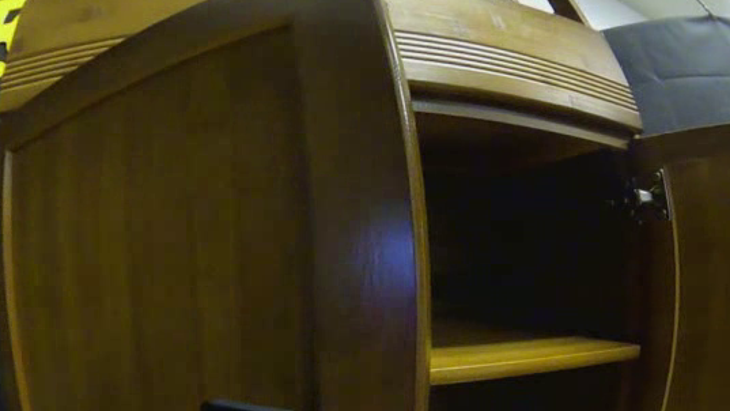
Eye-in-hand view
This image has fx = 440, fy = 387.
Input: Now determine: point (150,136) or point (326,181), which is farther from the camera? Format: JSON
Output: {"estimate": "point (150,136)"}
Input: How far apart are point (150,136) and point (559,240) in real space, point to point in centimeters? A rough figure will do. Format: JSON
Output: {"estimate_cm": 46}
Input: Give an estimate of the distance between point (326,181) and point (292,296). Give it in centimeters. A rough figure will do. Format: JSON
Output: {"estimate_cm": 5}
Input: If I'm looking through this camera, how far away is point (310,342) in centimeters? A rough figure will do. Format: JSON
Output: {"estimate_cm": 14}
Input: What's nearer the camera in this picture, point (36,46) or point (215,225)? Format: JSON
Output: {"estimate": "point (215,225)"}
